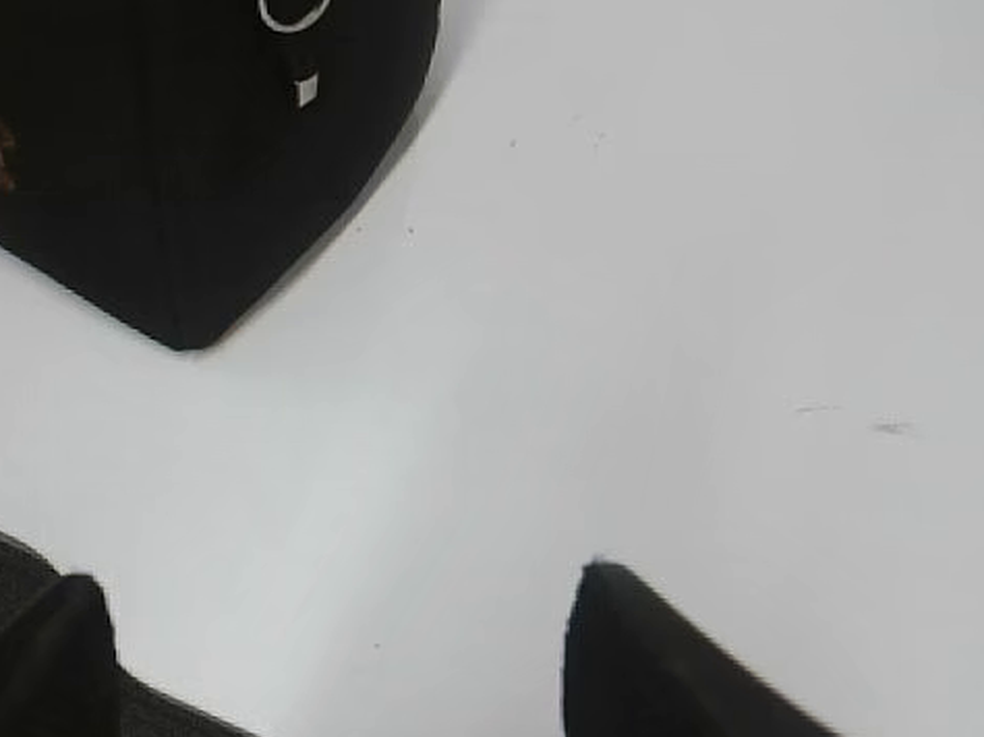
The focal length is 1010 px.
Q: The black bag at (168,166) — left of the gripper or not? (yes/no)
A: Yes
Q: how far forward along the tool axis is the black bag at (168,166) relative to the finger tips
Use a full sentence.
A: Ignoring sideways offset, the black bag at (168,166) is ahead of the fingertips along the tool axis by 22.7cm.
